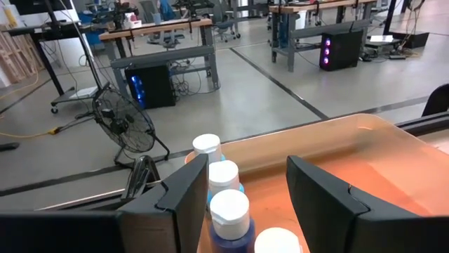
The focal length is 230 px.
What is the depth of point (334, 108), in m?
2.237
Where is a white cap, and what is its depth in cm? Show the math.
Position in the image: (276, 241)
Edge pixels: (255, 240), (298, 240)
Size in the image = 298 − 255 = 43 px
Actual size ≈ 2.4 cm
Distance from the camera = focal length × actual size ÷ size in the image = 230 × 2.4 ÷ 43 = 12.8 cm
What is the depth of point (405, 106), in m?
2.129
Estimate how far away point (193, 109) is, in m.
2.551
